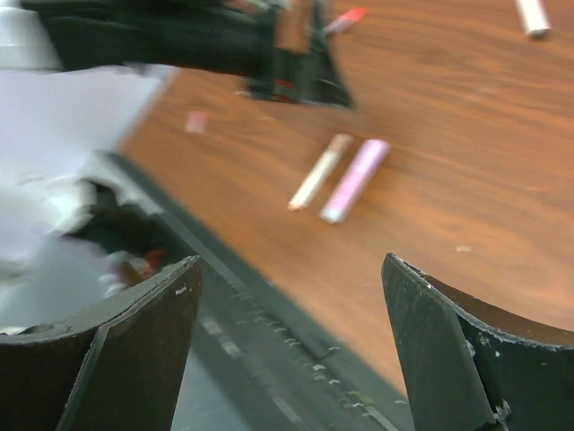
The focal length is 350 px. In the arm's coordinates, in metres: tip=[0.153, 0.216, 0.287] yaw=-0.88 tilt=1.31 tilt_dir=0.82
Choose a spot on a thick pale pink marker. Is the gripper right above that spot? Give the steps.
Thick pale pink marker: pixel (373, 150)
Spot straight below the gripper: (405, 326)
Offset right in the picture ≈ -0.009 m
Offset up in the picture ≈ 0.210 m
Picture right, in the arm's axes = (cos(yaw), sin(yaw)) = (cos(-0.88), sin(-0.88)) = (0.637, -0.771)
Picture up, in the arm's axes = (-sin(yaw), cos(yaw)) = (0.771, 0.637)
Move = offset right × picture right + offset up × picture up = -0.009 × (0.637, -0.771) + 0.210 × (0.771, 0.637) = (0.156, 0.141) m
New position = tip + move = (0.153, 0.216) + (0.156, 0.141) = (0.309, 0.357) m
Length of the move = √(0.156² + 0.141²) = 0.210 m
Lined up (within 0.02 m)? 0.210 ≥ 0.02, so no
